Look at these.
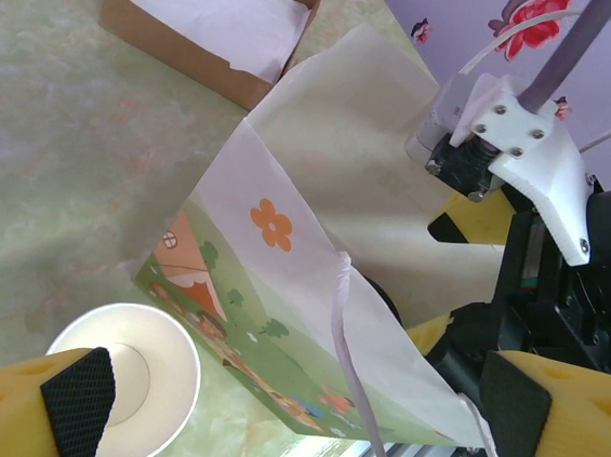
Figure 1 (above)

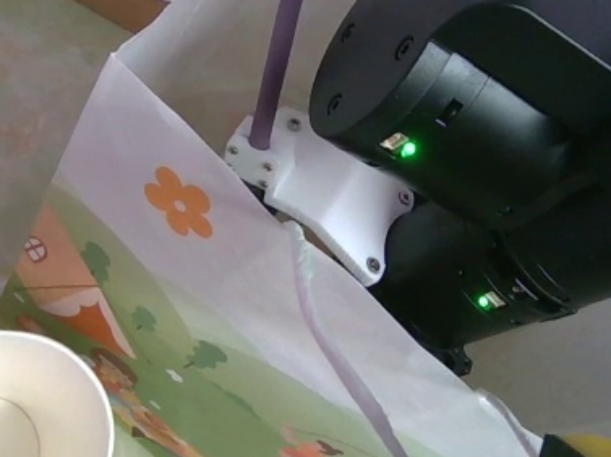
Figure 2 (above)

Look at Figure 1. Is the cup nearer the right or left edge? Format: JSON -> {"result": "left"}
